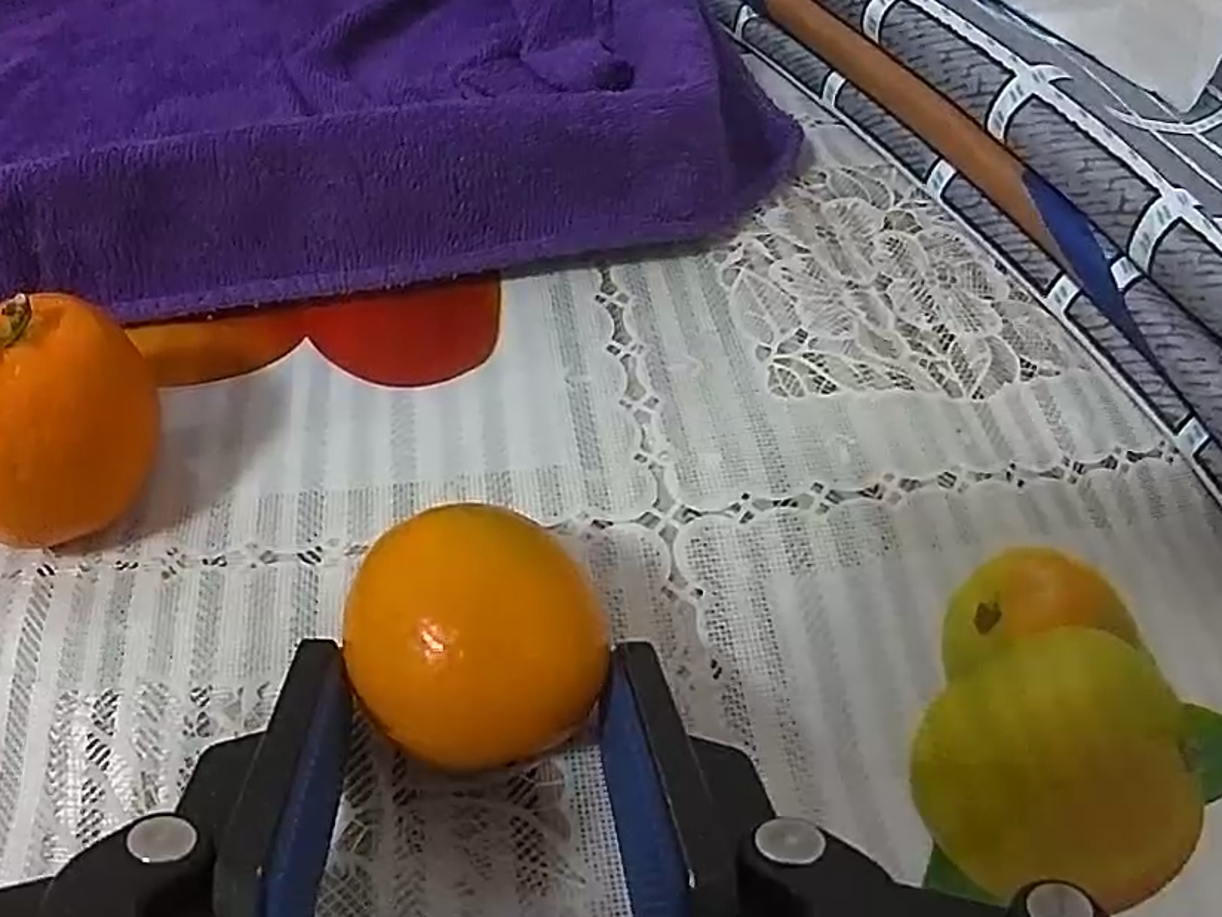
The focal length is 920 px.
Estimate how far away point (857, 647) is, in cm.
12.8
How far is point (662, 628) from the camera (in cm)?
13.3
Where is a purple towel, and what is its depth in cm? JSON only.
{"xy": [420, 67], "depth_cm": 22.9}
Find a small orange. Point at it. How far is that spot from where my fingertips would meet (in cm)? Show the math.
Where the fingertips would meet: at (482, 687), depth ≈ 12.9 cm
Small orange: at (476, 656), depth ≈ 10.2 cm
Forward = object depth - fingertip depth = 10.2 - 12.9 = -2.7 cm
Right of the fingertips ≈ -0.1 cm
Down from the fingertips ≈ -1.1 cm
Total distance = √(forward² + right² + down²) = √((-2.7)² + (-0.1)² + (-1.1)²) = 2.9 cm
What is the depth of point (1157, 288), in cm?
14.2
